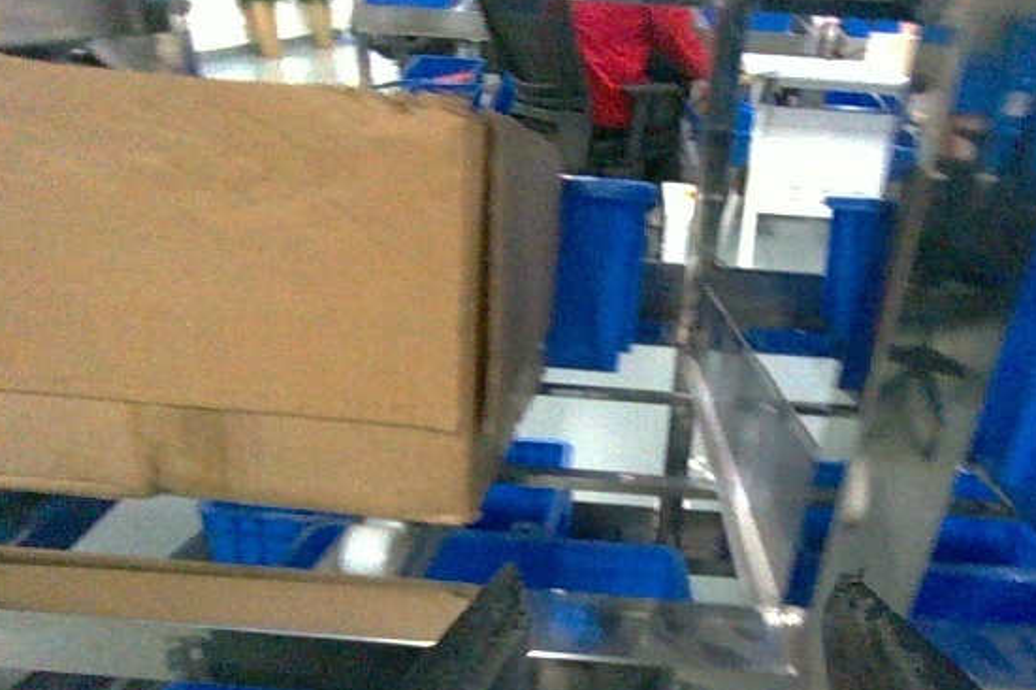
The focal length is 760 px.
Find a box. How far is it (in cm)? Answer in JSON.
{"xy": [238, 289], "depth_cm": 32.5}
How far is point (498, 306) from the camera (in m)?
0.355
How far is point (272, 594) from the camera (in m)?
0.336
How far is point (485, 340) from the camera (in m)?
0.357
